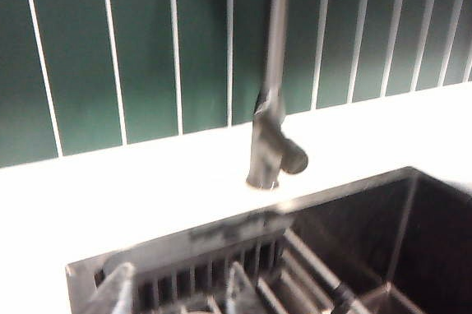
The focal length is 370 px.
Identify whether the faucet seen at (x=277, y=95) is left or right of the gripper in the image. Right
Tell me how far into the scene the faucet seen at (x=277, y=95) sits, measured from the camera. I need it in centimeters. Approx. 45.5 cm
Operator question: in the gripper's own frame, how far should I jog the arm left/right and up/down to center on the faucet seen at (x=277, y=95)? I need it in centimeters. Right: 7.9 cm, then down: 10.4 cm
